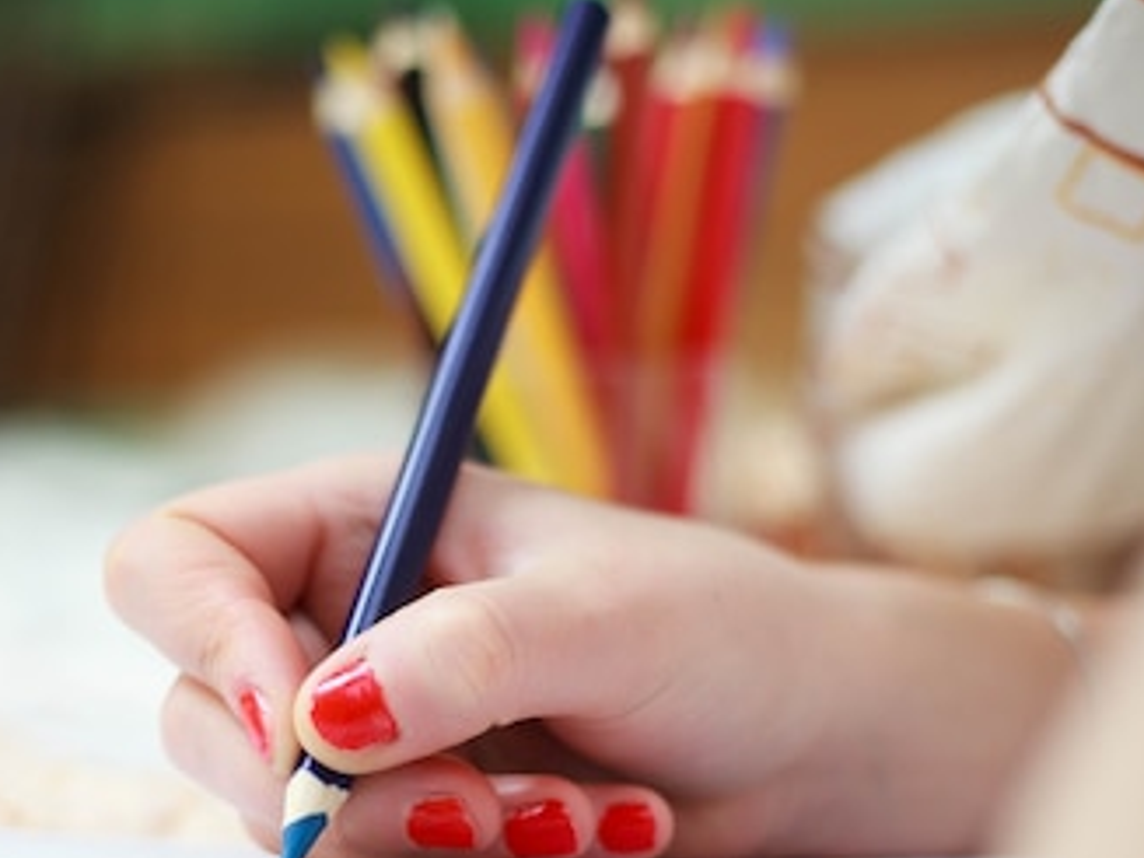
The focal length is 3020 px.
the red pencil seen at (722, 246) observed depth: 78 centimeters
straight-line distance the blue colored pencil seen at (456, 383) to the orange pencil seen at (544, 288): 22 centimeters
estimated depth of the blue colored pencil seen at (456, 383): 51 centimeters
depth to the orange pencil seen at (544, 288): 73 centimeters
